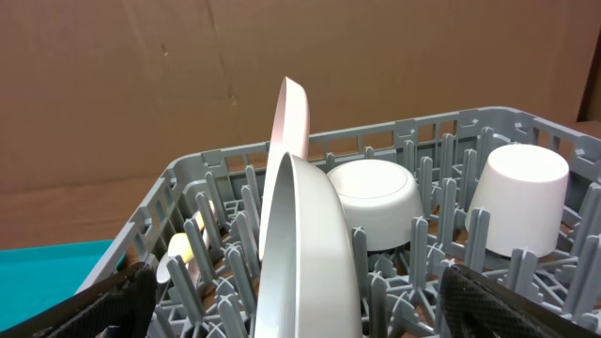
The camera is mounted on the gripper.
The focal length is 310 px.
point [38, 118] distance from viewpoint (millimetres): 621
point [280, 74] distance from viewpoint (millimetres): 573
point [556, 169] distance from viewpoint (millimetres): 247
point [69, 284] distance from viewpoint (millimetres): 378
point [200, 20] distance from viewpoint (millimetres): 535
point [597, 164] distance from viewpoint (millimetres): 306
